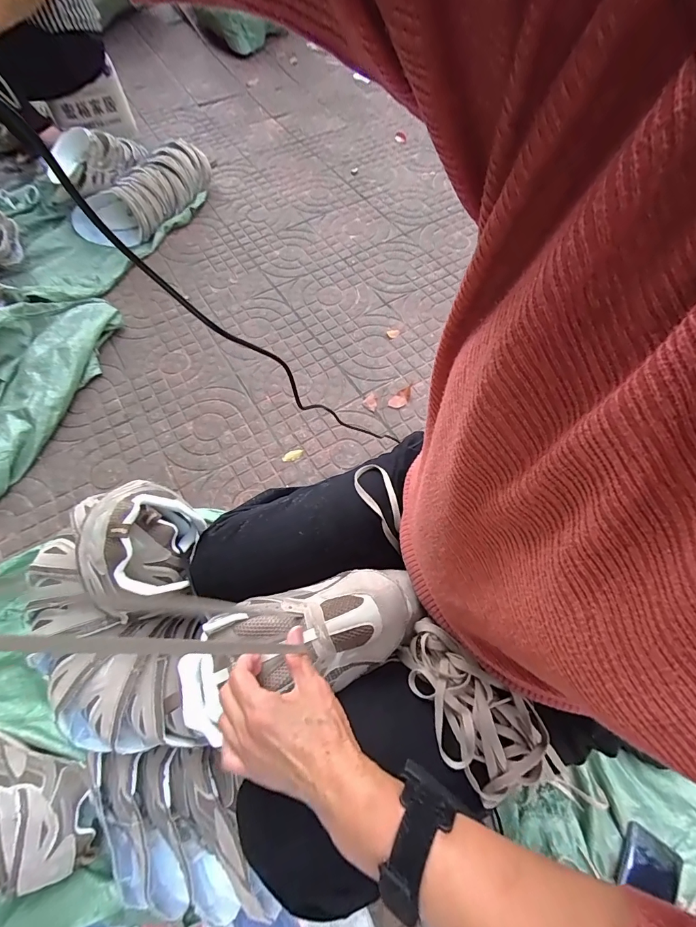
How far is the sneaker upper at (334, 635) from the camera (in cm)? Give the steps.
Endpoints: (182, 699), (414, 591)
True size ≈ 27.2 cm
Size in the image = √((414 - 182)² + (699 - 591)²) = 256 px
Focal length ≈ 400 px
Distance from the camera = focal length · true size / size in the image = 400 · 27.2 / 256 = 42.5 cm
